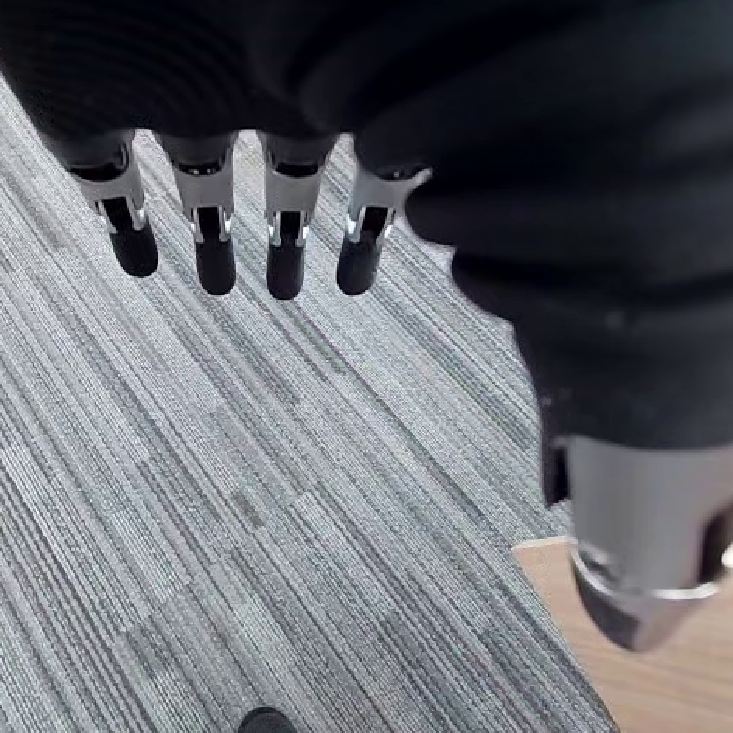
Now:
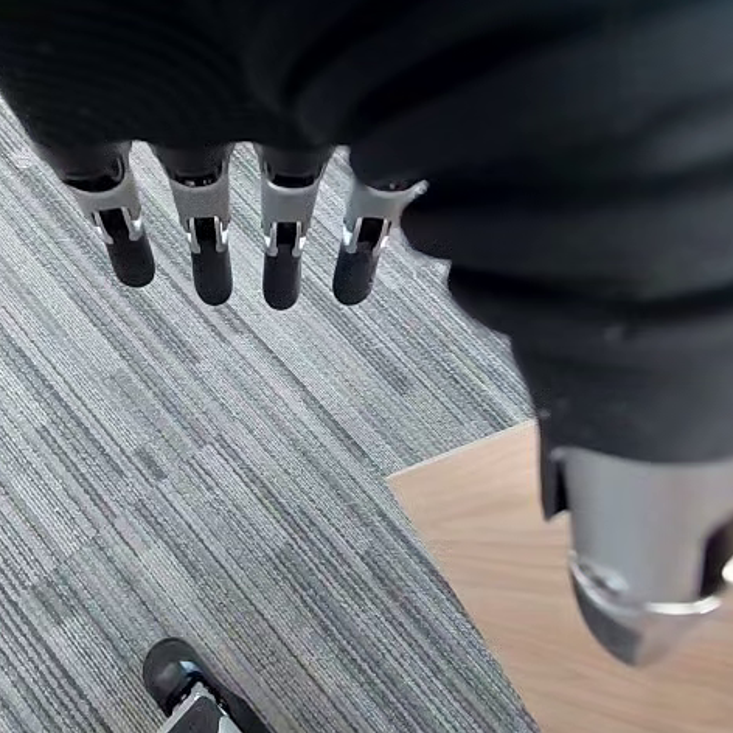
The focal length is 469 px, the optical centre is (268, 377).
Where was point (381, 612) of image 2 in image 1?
[502, 703]
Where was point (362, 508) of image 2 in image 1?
[480, 578]
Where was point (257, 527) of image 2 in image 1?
[359, 589]
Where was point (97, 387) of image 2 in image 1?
[196, 424]
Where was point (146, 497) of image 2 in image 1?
[243, 545]
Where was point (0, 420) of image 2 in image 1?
[103, 453]
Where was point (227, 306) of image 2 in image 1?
[328, 344]
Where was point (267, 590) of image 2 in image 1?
[372, 664]
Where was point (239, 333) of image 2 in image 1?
[341, 373]
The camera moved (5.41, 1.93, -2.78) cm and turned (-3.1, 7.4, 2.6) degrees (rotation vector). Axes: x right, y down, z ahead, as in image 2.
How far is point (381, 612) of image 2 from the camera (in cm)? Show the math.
Same point in image 1: (502, 703)
Lens distortion: small
With the camera's turn undone = (502, 703) rotated by (3.1, -7.4, -2.6) degrees = (437, 642)
Shift in x = 437 - 381 = 56 px
Pixels from centre = 437 - 268 = 169 px
Depth = (focal length * move right - pixels from centre * move ahead) / shift = (469 * 5.41 - 169 * (-2.78)) / 56 = (2537.29 - (-469.82)) / 56 = 3007.11 / 56 = 53.7 cm
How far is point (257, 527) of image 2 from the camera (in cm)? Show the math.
Same point in image 1: (359, 589)
Lens distortion: small
With the camera's turn undone = (359, 589) rotated by (3.1, -7.4, -2.6) degrees = (305, 553)
Shift in x = 305 - 257 = 48 px
Pixels from centre = 305 - 268 = 37 px
Depth = (focal length * move right - pixels from centre * move ahead) / shift = (469 * 5.41 - 37 * (-2.78)) / 48 = (2537.29 - (-102.86)) / 48 = 2640.15 / 48 = 55.0 cm
